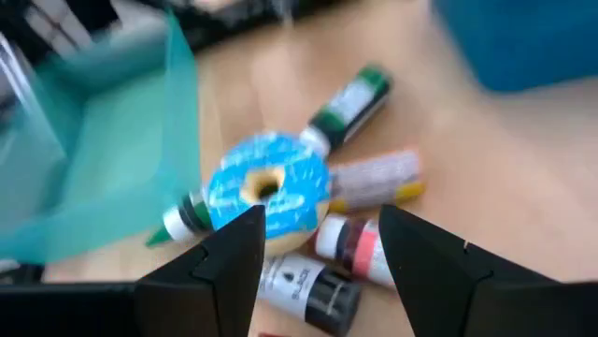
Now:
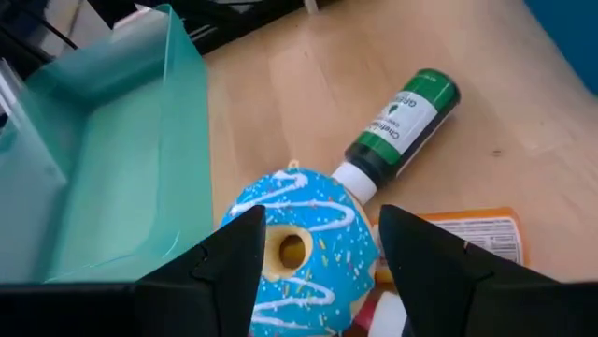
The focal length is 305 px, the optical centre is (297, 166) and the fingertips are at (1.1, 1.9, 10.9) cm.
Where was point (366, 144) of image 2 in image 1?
[323, 117]
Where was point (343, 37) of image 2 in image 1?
[313, 42]
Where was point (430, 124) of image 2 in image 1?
[369, 105]
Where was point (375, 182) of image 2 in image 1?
[329, 145]
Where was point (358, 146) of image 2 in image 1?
[318, 121]
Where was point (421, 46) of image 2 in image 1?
[371, 53]
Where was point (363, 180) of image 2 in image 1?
[320, 142]
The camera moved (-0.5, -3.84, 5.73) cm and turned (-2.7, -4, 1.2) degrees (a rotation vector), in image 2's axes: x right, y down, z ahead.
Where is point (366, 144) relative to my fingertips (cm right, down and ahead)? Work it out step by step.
In image 1: (323, 117)
Lens distortion: small
Corrected for the turn = (323, 117) rotated by (2.7, 4, -1.2) degrees = (344, 101)
Disparity in y = 101 - 144 = -43 px
Pixels from centre = 101 - 166 = -65 px
Depth = (focal length × move down - pixels from centre × move ahead) / disparity = (305 × (-3.84) - (-65) × 5.73) / (-43) = (-1171.2 - (-372.45)) / (-43) = -798.75 / (-43) = 18.6 cm
Right of the camera = (x - centre x) × depth / focal length = (366 - 297) × 18.6 / 305 = 4.2 cm
Down from the camera = (y - centre y) × depth / focal length = (144 - 166) × 18.6 / 305 = -1.3 cm
From the fingertips = (right, down, depth) - fingertips = (4.2, -1.3, 18.6) - (1.1, 1.9, 10.9) = (3.1, -3.2, 7.7) cm
If I closed now, would that point be between the fingertips? no
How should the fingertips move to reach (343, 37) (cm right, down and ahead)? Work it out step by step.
In image 1: (313, 42)
Lens distortion: small
Corrected for the turn = (313, 42) rotated by (2.7, 4, -1.2) degrees = (332, 24)
Disparity in y = 24 - 37 = -13 px
Pixels from centre = 24 - 166 = -142 px
Depth = (focal length × move down - pixels from centre × move ahead) / disparity = (305 × (-3.84) - (-142) × 5.73) / (-13) = (-1171.2 - (-813.66)) / (-13) = -357.54 / (-13) = 27.5 cm
Right of the camera = (x - centre x) × depth / focal length = (343 - 297) × 27.5 / 305 = 4.1 cm
Down from the camera = (y - centre y) × depth / focal length = (37 - 166) × 27.5 / 305 = -11.6 cm
From the fingertips = (right, down, depth) - fingertips = (4.1, -11.6, 27.5) - (1.1, 1.9, 10.9) = (3.0, -13.5, 16.6) cm
If I closed now, would that point be between the fingertips? no
